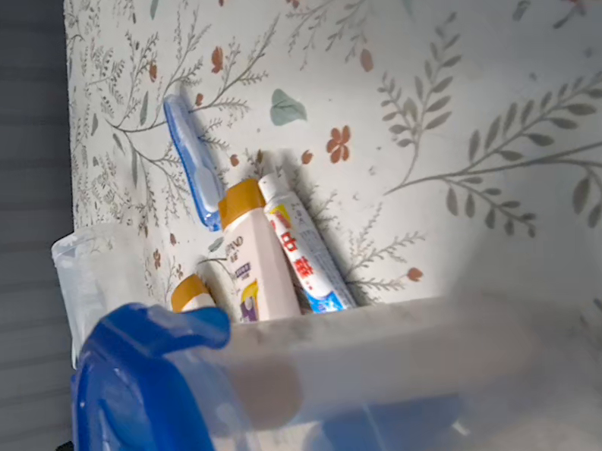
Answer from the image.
the surface at (574,172) depth ... 187 mm.
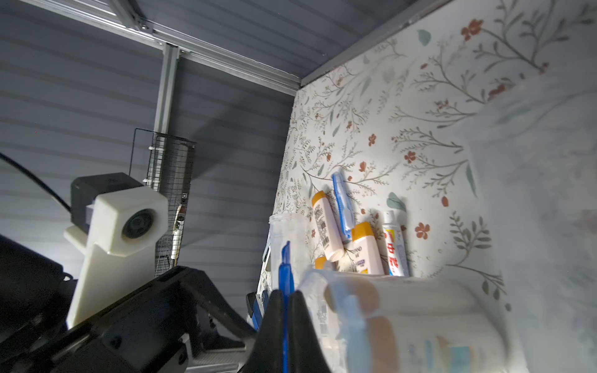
the surface at (58,179) depth ... 557 mm.
